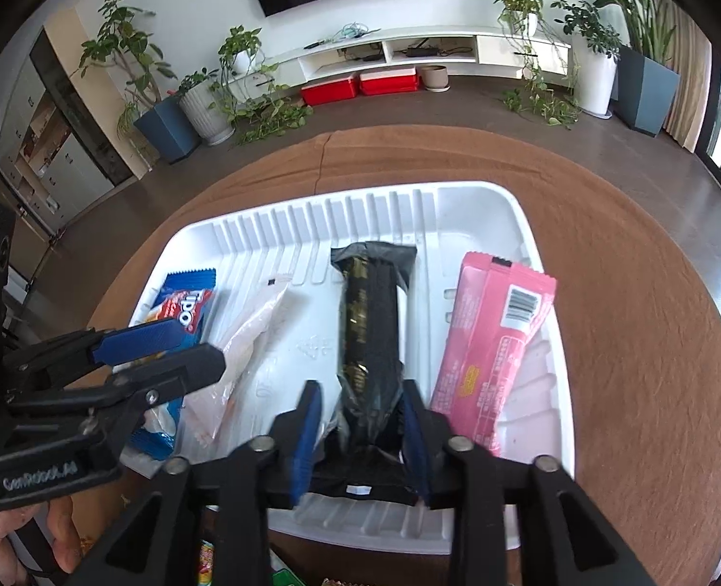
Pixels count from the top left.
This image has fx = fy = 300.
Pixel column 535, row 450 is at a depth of 8.7 cm.
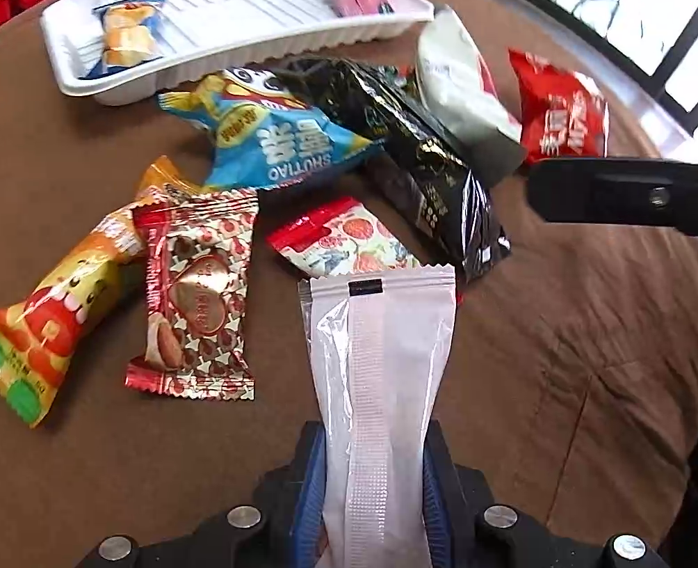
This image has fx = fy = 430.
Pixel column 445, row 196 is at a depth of 19.7 cm.
